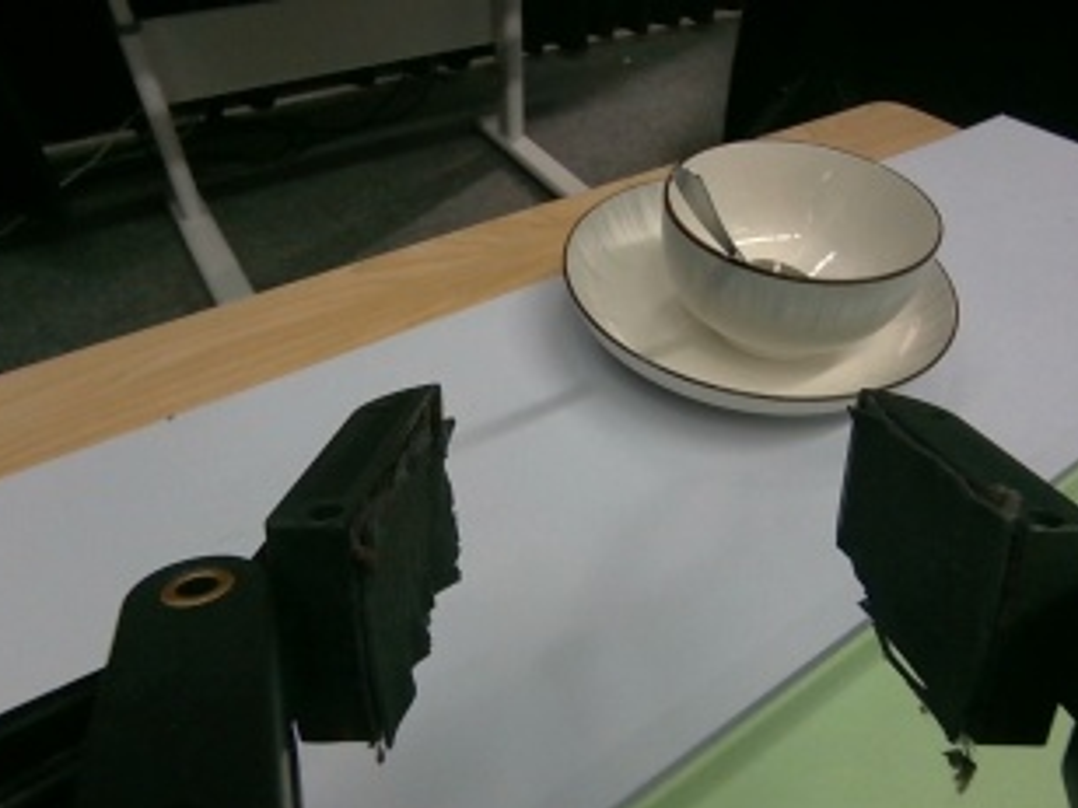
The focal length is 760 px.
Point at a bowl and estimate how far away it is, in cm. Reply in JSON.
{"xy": [827, 215], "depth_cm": 35.5}
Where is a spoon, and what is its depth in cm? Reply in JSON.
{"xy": [687, 180], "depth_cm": 34.1}
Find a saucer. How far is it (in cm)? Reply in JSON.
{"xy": [631, 295], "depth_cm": 37.5}
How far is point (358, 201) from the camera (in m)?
1.69
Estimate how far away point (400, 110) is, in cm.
203.2
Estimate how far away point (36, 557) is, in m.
0.27
